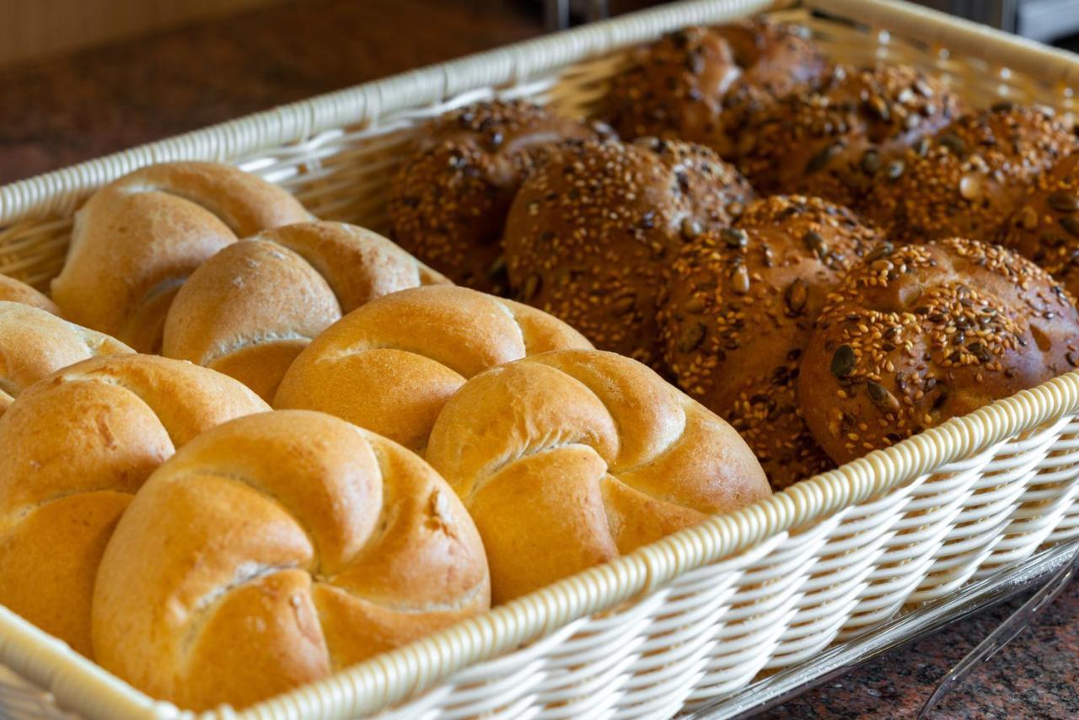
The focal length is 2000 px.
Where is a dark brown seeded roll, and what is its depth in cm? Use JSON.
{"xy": [759, 320], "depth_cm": 65.1}
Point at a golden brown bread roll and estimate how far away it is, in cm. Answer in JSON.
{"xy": [281, 562], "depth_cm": 48.2}
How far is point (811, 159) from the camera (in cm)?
75.5
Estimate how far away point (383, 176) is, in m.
0.808
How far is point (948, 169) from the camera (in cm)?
72.3
